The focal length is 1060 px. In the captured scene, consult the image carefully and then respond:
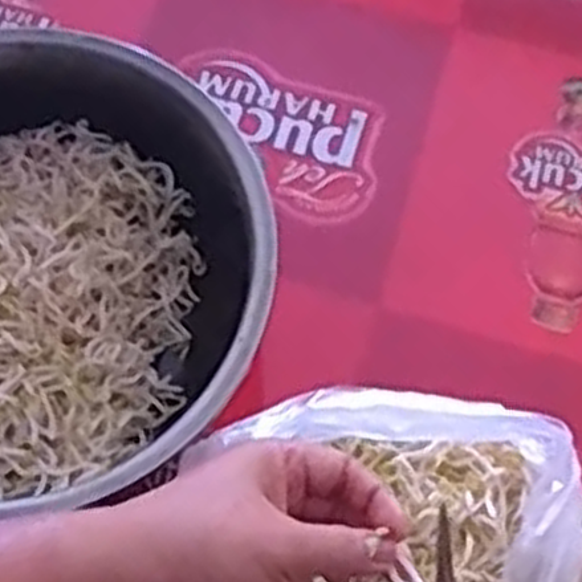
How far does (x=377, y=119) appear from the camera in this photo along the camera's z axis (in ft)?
2.456

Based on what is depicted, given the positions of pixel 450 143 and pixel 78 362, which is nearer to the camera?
pixel 78 362

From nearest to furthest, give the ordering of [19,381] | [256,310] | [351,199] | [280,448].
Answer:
[280,448] → [256,310] → [19,381] → [351,199]

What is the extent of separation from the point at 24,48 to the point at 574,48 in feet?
1.311

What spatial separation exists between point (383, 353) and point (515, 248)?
11.6 centimetres

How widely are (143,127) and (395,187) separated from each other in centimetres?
17.8

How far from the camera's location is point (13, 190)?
2.182ft

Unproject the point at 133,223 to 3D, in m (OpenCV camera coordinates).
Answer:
(-0.100, -0.043, 0.670)

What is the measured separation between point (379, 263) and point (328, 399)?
13.5cm

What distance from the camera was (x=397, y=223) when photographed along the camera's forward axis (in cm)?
71.7

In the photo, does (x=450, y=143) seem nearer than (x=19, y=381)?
No

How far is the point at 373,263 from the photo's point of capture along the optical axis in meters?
0.703

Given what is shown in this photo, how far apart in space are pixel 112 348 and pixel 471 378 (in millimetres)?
225

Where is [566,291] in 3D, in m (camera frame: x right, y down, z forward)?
(0.178, 0.000, 0.700)

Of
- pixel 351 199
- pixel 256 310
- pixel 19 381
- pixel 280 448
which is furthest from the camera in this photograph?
pixel 351 199

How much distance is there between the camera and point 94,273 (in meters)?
0.638

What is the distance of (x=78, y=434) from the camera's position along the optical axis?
0.609 m

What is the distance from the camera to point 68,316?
630 mm

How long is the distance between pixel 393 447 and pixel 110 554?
0.246m

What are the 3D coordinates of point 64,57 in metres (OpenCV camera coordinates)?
(-0.138, -0.143, 0.638)

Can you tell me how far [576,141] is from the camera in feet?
2.461

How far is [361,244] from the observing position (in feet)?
2.329

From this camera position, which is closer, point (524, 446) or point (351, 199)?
point (524, 446)
